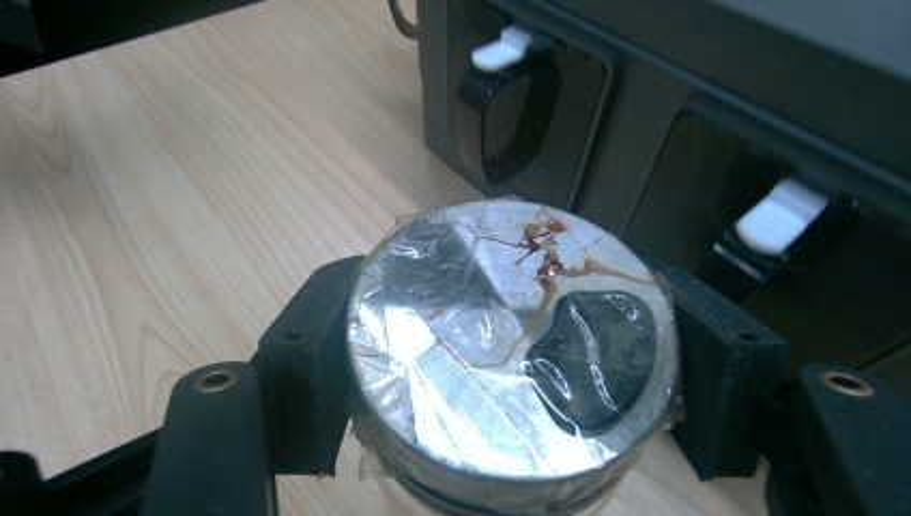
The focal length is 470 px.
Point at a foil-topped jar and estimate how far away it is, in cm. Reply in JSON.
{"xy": [514, 332], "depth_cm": 7.4}
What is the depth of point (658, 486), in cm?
19.1
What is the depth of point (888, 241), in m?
0.114
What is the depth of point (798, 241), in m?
0.123
